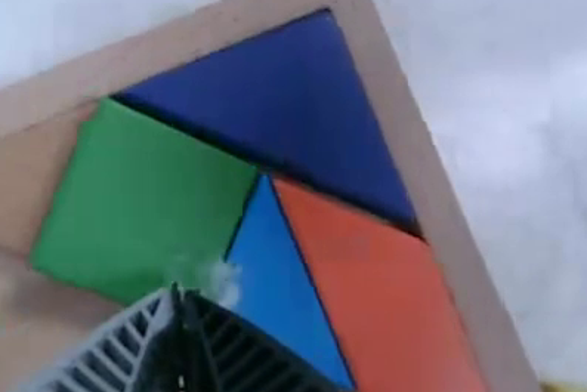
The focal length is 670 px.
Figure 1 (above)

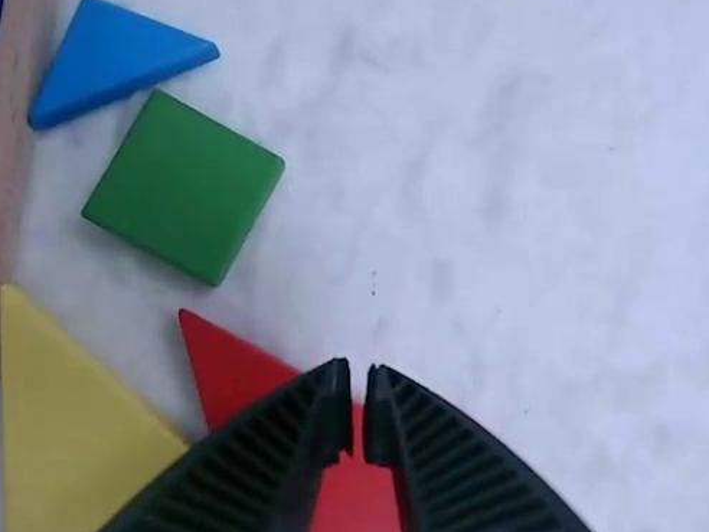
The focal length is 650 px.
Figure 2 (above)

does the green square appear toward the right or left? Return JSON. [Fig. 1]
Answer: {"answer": "left"}
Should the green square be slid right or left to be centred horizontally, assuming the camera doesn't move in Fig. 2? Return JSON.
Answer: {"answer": "right"}
